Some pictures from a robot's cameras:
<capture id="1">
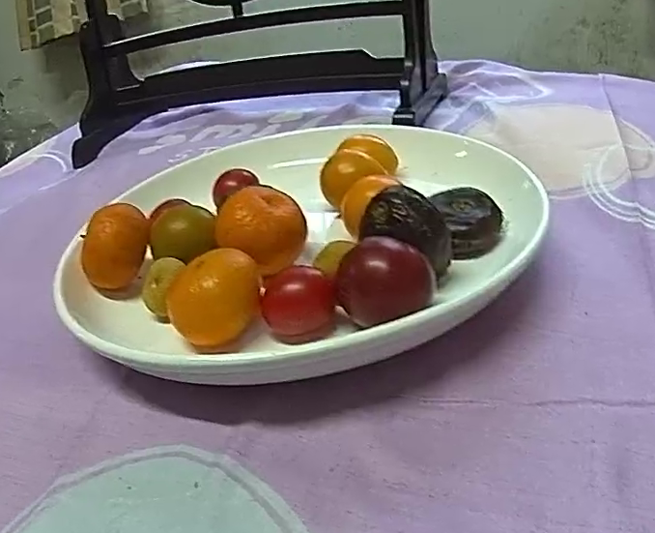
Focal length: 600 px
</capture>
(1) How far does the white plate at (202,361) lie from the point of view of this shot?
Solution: 8.0 in
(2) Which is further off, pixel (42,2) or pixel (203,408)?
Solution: pixel (42,2)
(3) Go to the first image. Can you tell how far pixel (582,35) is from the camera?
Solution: 38.8 in
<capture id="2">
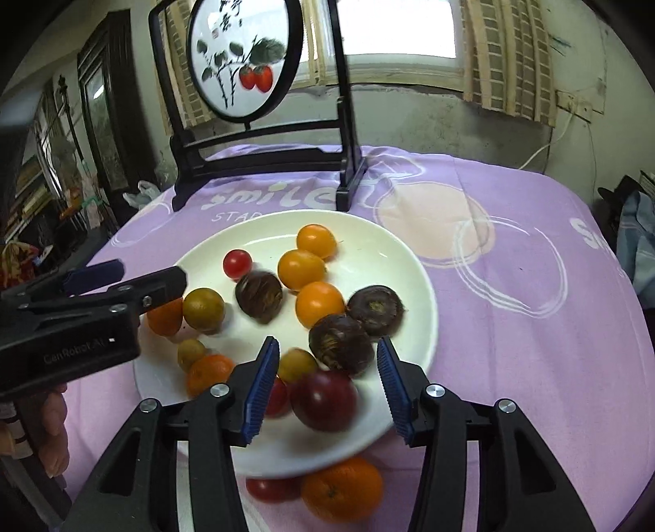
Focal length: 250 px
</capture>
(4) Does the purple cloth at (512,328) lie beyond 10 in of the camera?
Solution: nope
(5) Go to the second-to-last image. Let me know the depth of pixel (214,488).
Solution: 7.8 in
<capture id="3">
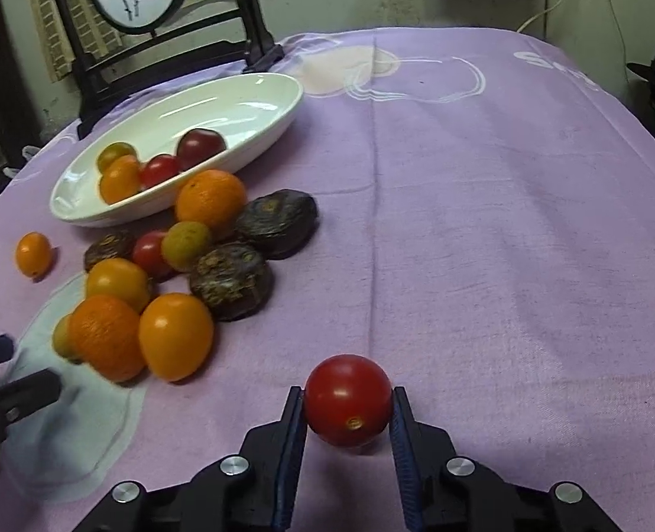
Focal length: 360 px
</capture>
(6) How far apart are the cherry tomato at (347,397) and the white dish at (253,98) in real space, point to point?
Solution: 13.6 in
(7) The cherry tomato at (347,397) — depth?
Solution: 3.9 in
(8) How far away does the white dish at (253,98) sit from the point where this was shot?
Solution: 14.0 in
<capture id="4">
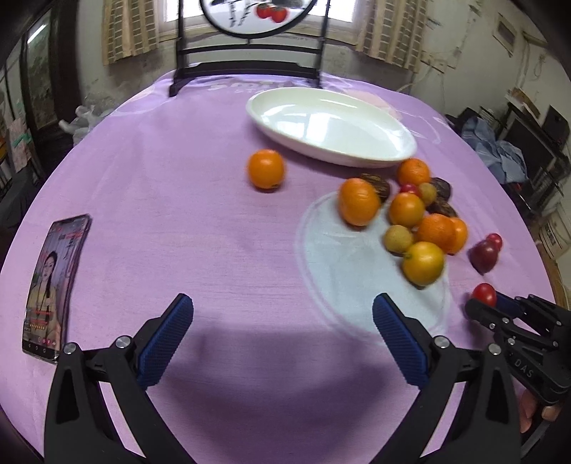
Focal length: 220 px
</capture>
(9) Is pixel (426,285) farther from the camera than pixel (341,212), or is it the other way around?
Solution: pixel (341,212)
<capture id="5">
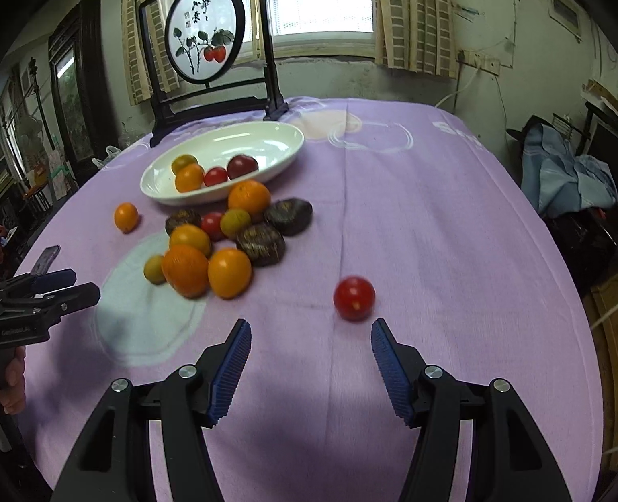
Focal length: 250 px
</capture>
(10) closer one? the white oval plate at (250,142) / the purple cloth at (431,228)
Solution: the purple cloth
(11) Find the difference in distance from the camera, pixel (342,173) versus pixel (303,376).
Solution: 6.6 in
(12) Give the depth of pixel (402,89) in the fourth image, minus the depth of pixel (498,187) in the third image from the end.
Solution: 25.0 in
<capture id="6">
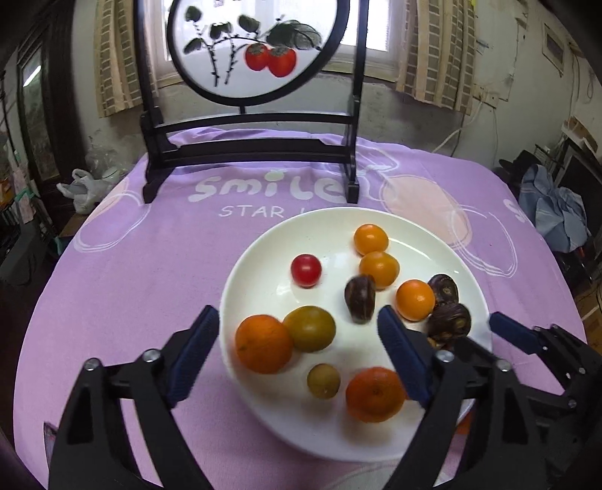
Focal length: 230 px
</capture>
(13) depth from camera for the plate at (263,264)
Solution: 8.8 in
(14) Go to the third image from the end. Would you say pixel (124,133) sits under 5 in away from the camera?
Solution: nope
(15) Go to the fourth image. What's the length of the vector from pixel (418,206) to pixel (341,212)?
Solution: 3.1 in
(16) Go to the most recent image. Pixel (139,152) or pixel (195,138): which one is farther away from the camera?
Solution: pixel (139,152)
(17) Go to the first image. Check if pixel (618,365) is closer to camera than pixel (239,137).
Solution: yep
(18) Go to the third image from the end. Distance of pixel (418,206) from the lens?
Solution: 7.2 in
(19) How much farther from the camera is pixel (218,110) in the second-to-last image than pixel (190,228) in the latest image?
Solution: 9.7 in
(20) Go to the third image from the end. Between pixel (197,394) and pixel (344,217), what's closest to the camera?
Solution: pixel (197,394)
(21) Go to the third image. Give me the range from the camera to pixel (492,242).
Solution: 6.8 in
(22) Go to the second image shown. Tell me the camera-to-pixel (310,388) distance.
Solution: 5.0 in
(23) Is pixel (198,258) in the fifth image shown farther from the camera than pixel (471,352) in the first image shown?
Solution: nope
